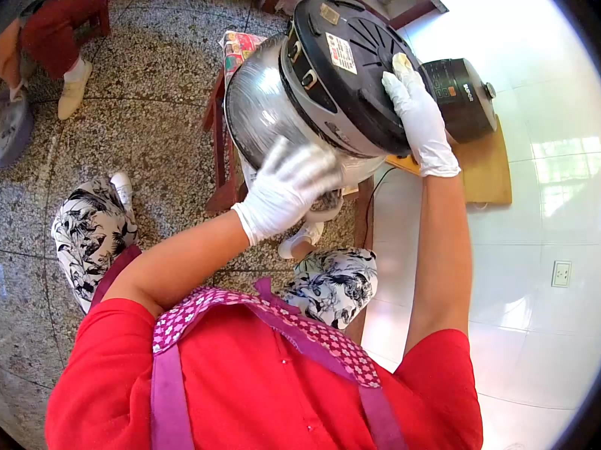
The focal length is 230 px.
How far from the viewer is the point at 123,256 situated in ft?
0.98

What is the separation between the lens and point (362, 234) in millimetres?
1167

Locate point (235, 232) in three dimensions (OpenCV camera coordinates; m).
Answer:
(-0.085, 0.010, 0.293)

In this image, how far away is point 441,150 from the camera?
0.688 feet

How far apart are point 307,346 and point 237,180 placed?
0.27 meters

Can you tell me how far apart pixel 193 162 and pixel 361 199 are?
2.704ft

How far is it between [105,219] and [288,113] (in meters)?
0.32

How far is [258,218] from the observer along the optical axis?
315 mm

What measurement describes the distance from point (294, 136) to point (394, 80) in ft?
0.48

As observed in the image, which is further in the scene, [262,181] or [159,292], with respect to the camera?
[262,181]

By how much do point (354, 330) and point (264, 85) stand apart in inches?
47.34

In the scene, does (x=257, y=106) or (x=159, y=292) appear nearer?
(x=159, y=292)

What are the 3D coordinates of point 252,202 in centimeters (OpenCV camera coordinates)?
(-6.7, -3.1, 31.7)

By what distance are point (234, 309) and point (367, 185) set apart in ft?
3.67

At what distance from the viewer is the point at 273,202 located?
0.30 meters

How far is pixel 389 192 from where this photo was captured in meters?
1.21

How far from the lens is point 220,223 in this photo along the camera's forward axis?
0.941 ft

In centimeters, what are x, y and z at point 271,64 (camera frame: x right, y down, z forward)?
(-3.5, -22.4, 26.4)

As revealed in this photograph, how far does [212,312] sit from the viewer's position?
0.21 m

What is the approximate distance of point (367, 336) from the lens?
1170mm
